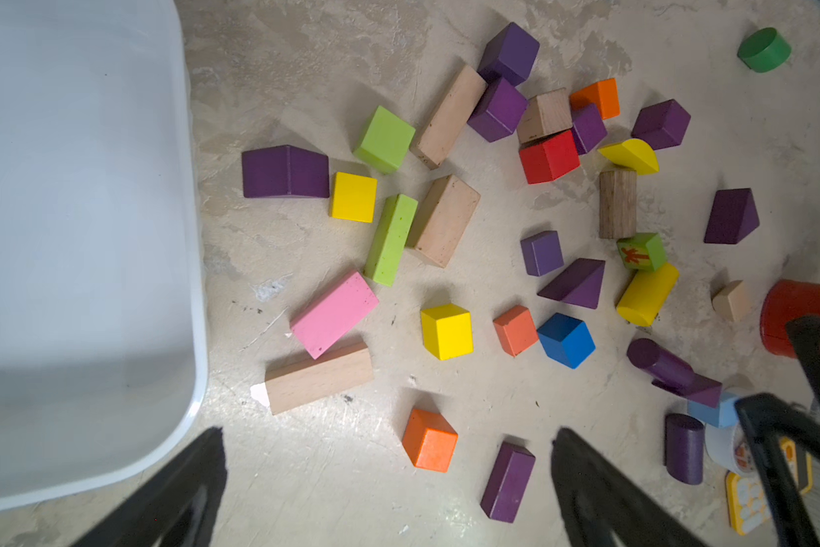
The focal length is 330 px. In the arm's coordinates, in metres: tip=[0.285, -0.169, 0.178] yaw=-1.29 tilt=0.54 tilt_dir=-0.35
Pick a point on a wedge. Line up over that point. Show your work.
Wedge: at (285, 172)
Spot straight below the gripper: (321, 324)
Offset right in the picture ≈ -0.023 m
Offset up in the picture ≈ 0.093 m
Picture right, in the arm's axes = (cos(yaw), sin(yaw)) = (cos(-1.29), sin(-1.29)) = (0.277, -0.961)
Picture up, in the arm's axes = (-sin(yaw), cos(yaw)) = (0.961, 0.277)
Move = offset right * picture right + offset up * picture up = -0.023 * (0.277, -0.961) + 0.093 * (0.961, 0.277) = (0.083, 0.048) m
New position = tip + move = (0.285, -0.169) + (0.083, 0.048) = (0.368, -0.121) m
Length of the move = sqrt(0.083^2 + 0.048^2) = 0.096 m
Lined up to begin with (within 0.02 m)? 0.096 >= 0.02, so no
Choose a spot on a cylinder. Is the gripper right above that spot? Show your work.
Cylinder: at (684, 447)
Spot straight below the gripper: (321, 324)
Offset right in the picture ≈ 0.369 m
Offset up in the picture ≈ -0.149 m
Picture right, in the arm's axes = (cos(yaw), sin(yaw)) = (cos(-1.29), sin(-1.29)) = (0.277, -0.961)
Picture up, in the arm's axes = (-sin(yaw), cos(yaw)) = (0.961, 0.277)
Move = offset right * picture right + offset up * picture up = 0.369 * (0.277, -0.961) + (-0.149) * (0.961, 0.277) = (-0.041, -0.396) m
New position = tip + move = (0.285, -0.169) + (-0.041, -0.396) = (0.244, -0.565) m
Length of the move = sqrt((-0.041)^2 + (-0.396)^2) = 0.398 m
Lined up (within 0.02 m)? 0.398 >= 0.02, so no
